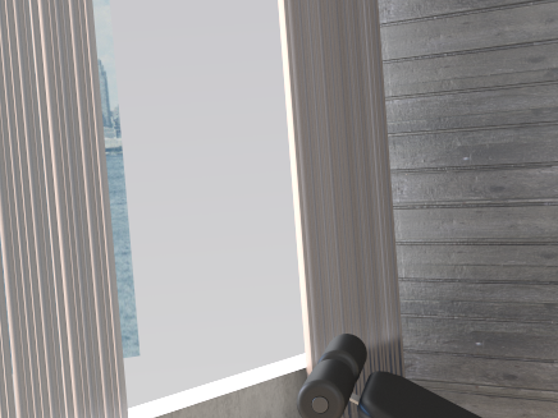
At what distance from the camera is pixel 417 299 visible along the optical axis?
12.8 ft

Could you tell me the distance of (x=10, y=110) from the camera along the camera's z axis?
3.28 metres

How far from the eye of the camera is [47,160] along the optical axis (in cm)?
338

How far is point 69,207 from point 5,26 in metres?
0.57

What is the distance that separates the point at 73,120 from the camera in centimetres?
348

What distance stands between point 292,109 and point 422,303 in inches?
35.5

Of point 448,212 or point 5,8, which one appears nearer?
point 5,8

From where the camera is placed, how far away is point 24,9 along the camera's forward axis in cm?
334

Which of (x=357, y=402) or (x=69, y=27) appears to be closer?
(x=357, y=402)

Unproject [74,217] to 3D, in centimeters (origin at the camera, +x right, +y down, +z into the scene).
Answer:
(-62, 3, 349)

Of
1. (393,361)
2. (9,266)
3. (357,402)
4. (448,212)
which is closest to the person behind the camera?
(357,402)

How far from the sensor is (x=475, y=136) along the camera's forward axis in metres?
3.69

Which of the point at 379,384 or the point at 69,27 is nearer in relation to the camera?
the point at 379,384

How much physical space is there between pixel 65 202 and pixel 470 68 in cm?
136

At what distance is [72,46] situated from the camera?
11.3ft

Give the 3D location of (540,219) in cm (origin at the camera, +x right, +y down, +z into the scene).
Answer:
(83, 3, 357)

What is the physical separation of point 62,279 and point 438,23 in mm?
1473

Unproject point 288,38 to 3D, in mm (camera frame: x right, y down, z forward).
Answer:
(36, -636, 4237)

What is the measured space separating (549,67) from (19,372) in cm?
184

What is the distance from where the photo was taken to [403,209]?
3.91 metres

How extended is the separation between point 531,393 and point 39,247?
1623 mm

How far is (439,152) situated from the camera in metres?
3.79

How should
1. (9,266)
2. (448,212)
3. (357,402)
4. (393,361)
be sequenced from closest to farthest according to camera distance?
(357,402) < (9,266) < (448,212) < (393,361)
